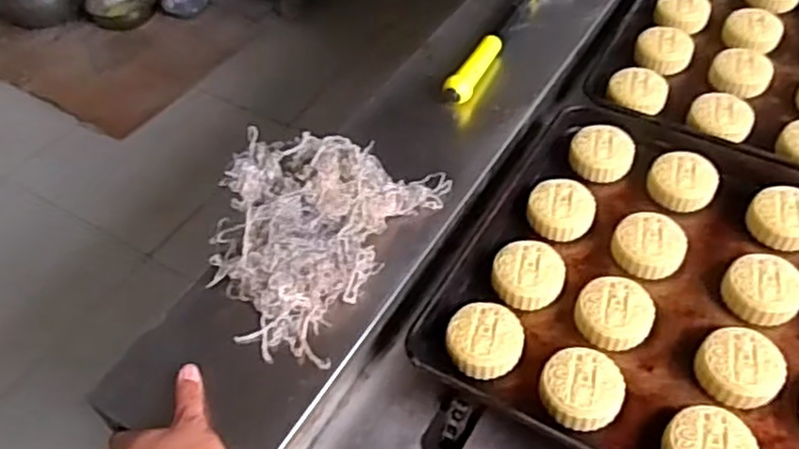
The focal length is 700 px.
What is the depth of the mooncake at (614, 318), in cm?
64.4
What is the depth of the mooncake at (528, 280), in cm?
66.9
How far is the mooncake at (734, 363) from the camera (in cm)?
60.1
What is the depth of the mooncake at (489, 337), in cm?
62.6
